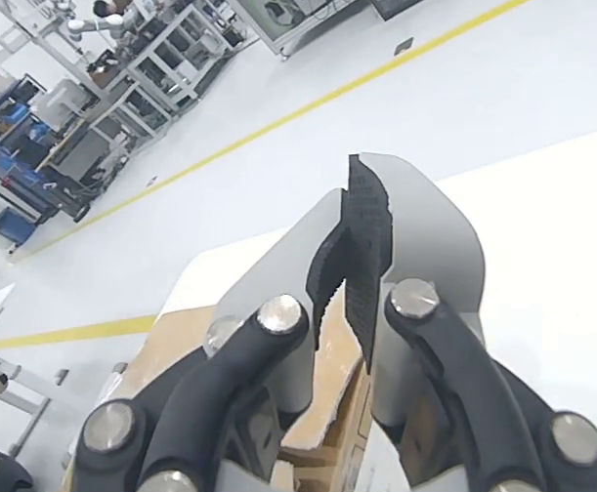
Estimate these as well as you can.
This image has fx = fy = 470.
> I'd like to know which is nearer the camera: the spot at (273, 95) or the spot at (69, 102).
the spot at (273, 95)
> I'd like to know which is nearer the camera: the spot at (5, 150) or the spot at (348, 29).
the spot at (348, 29)
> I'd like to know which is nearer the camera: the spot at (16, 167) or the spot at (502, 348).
the spot at (502, 348)
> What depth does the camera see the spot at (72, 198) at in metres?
5.33 meters
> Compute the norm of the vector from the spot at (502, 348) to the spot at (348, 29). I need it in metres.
3.38 meters
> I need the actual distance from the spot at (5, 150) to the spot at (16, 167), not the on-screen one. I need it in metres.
0.21 meters
